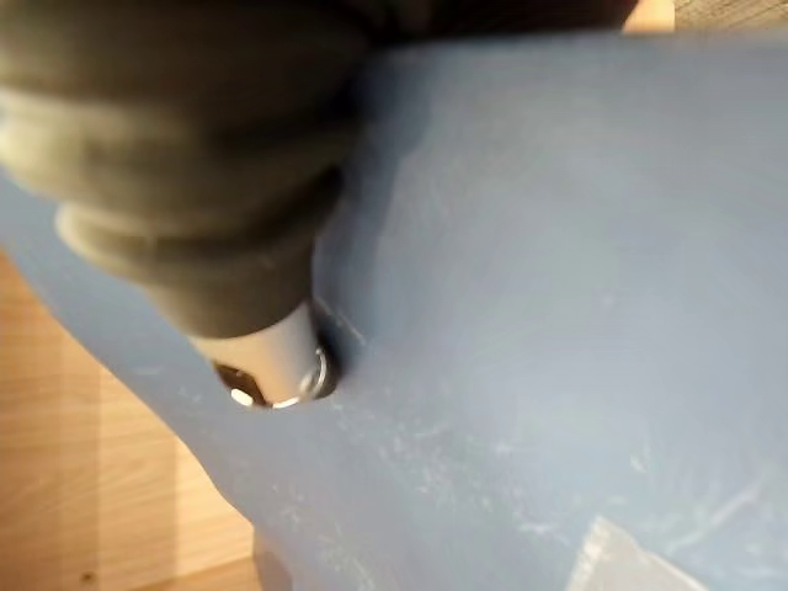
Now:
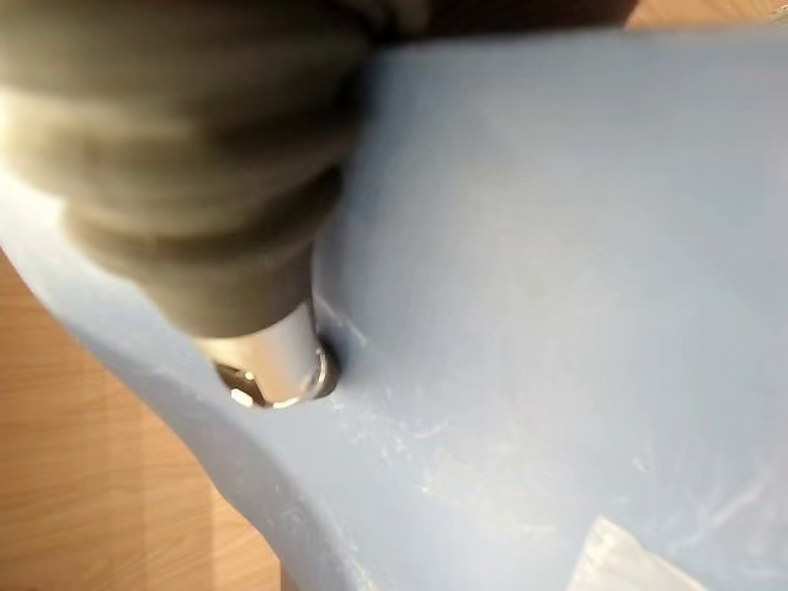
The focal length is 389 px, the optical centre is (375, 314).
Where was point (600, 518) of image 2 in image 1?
moved
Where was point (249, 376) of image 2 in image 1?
moved
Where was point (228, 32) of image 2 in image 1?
on the gripper
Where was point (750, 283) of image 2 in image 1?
out of view
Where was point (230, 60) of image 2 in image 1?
on the gripper
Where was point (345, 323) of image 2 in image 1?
moved
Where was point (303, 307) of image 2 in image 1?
moved
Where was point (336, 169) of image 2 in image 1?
on the gripper
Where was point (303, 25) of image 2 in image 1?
on the gripper
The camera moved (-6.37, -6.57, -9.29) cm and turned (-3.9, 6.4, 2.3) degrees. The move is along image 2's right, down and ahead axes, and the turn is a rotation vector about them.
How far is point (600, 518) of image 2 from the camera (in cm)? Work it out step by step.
In image 1: it moved, so can't triangulate
Depth ≈ 9.4 cm
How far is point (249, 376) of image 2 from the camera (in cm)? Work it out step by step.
In image 1: it moved, so can't triangulate
Depth ≈ 9.3 cm
